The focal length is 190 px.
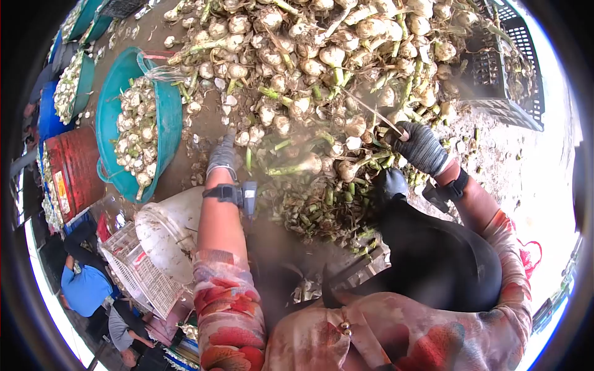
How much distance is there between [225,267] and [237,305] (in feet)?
0.214

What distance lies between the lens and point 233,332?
0.176 m

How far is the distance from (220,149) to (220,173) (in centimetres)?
6.0

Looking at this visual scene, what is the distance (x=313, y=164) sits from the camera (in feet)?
1.458

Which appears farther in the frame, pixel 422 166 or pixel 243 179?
pixel 243 179

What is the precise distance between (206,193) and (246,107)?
0.287 meters

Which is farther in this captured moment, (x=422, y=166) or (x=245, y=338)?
(x=422, y=166)

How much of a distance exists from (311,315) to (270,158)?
41.7cm

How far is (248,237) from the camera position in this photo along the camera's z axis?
66.1cm

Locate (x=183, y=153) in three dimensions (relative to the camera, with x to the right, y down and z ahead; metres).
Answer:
(-0.408, -0.126, 0.580)

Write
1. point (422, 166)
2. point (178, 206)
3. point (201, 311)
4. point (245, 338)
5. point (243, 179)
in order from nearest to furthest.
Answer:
point (245, 338) < point (201, 311) < point (422, 166) < point (178, 206) < point (243, 179)

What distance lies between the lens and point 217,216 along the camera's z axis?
1.016 feet

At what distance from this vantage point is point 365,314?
0.595 ft

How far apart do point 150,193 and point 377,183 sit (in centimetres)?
68.3

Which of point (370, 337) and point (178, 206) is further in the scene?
point (178, 206)

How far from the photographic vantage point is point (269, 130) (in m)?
0.499

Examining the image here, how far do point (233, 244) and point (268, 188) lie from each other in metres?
0.251

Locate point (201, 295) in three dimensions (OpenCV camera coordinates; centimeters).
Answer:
(-14.6, 16.1, 22.7)

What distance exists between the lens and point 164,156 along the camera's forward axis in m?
0.451

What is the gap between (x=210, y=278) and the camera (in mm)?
251

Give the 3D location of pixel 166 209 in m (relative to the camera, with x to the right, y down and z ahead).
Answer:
(-0.350, 0.055, 0.417)

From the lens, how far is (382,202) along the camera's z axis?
0.488m

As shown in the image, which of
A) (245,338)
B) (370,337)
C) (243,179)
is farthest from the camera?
(243,179)
